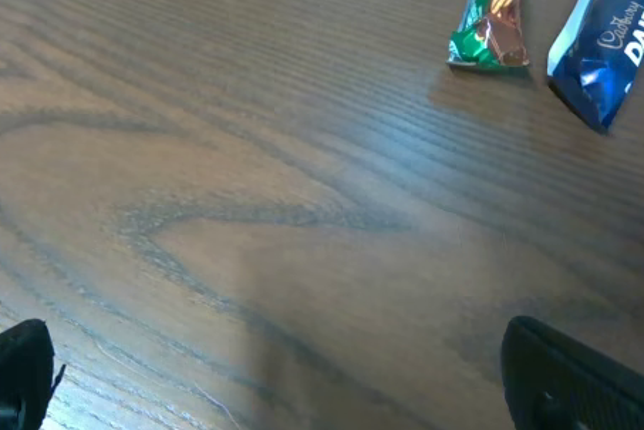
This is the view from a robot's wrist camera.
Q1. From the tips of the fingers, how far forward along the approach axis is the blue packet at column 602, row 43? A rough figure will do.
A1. 0.12 m

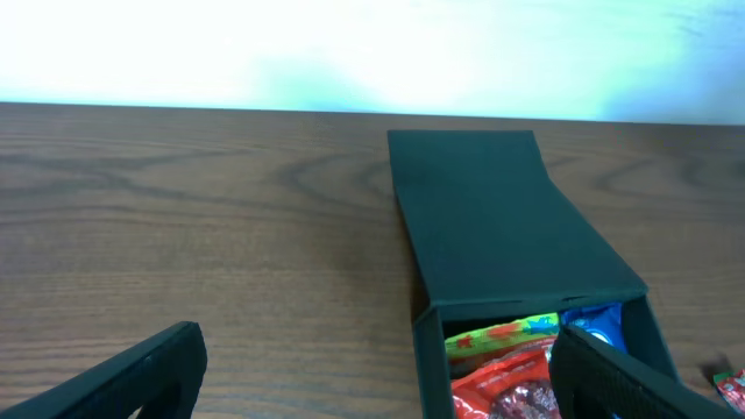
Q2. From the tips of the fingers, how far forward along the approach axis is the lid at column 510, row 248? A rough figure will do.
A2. 0.24 m

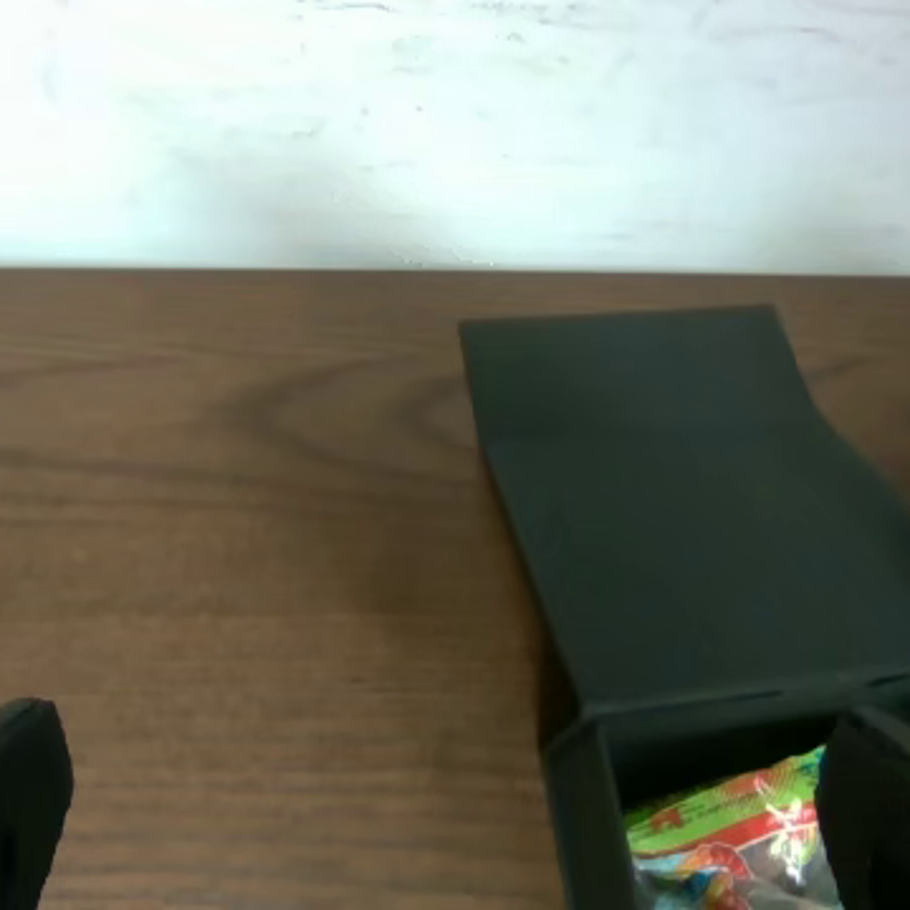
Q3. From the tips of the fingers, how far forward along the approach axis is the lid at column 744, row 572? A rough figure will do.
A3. 0.23 m

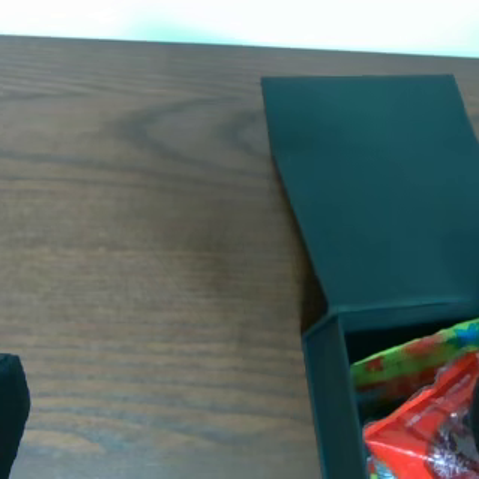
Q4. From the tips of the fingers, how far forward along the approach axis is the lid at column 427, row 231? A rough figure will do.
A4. 0.24 m

